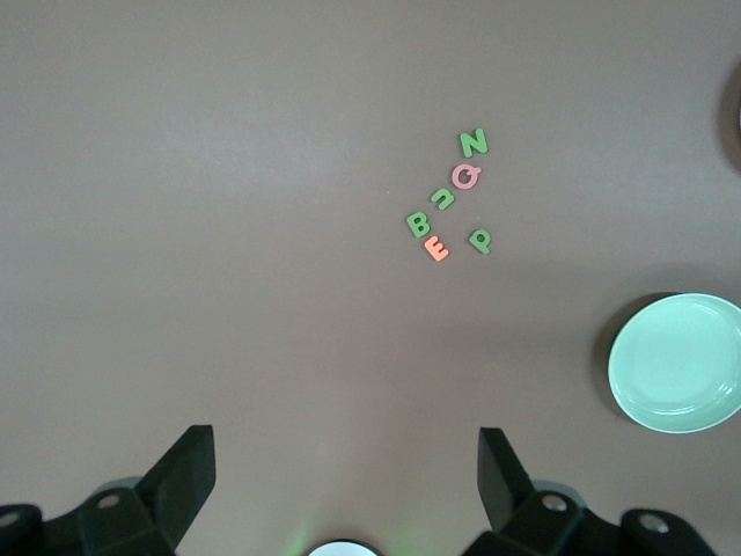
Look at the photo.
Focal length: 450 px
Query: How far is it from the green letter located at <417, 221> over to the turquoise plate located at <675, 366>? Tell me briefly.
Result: Straight-line distance, the green letter located at <417, 221> to the turquoise plate located at <675, 366>: 41.5 centimeters.
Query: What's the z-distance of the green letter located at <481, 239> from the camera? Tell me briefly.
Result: The depth of the green letter located at <481, 239> is 61.1 centimeters.
